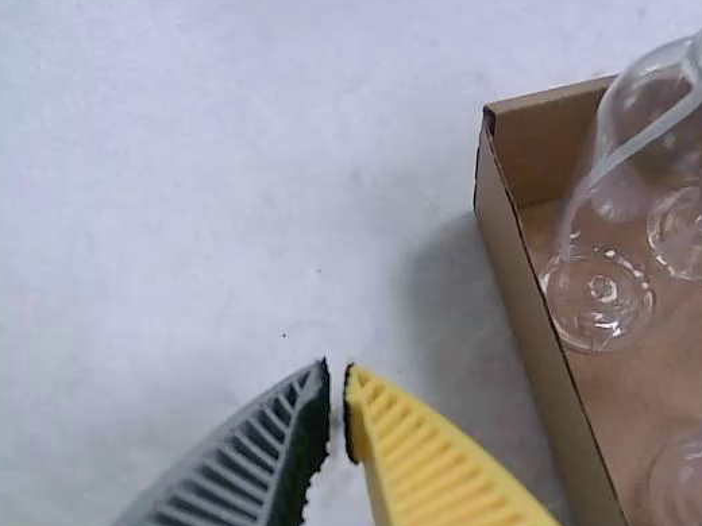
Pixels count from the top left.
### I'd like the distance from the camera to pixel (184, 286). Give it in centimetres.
21.0cm

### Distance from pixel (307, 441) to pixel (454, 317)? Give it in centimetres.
9.5cm

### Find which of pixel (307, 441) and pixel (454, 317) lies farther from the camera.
pixel (454, 317)

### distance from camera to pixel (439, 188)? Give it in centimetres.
21.8cm

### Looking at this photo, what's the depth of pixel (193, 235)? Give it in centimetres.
22.0cm

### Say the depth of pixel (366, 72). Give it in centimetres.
24.8cm

